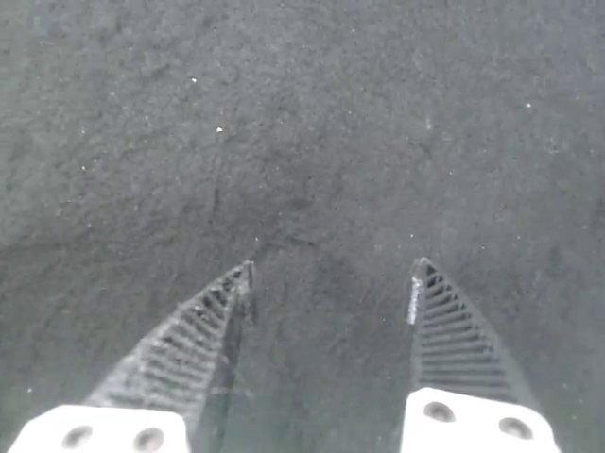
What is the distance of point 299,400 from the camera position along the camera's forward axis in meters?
0.156

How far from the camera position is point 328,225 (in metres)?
0.166

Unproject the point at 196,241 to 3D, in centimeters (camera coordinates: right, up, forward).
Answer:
(-3.9, -0.8, 16.5)

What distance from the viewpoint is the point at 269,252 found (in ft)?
0.539

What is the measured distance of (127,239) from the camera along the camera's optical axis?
0.544ft

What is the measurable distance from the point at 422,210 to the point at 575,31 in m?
0.100

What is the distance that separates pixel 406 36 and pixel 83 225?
149mm

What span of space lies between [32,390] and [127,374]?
0.100m

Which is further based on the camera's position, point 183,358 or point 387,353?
point 387,353

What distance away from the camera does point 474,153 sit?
0.169m

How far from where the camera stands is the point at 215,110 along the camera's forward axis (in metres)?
0.173

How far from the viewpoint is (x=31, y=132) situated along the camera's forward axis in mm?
172

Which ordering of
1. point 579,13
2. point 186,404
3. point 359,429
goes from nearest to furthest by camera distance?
1. point 186,404
2. point 359,429
3. point 579,13

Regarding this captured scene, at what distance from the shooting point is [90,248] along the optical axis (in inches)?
6.51

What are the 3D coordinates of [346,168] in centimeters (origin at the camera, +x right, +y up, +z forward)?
(1.9, 2.1, 16.9)

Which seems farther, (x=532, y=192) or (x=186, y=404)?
(x=532, y=192)

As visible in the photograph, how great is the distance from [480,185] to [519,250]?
2.8 centimetres

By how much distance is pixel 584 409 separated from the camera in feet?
0.506

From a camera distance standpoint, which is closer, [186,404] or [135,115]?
[186,404]

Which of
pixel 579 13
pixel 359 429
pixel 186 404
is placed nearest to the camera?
pixel 186 404

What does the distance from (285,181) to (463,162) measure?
7.0cm

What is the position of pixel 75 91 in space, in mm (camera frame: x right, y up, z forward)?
(-90, 53, 174)
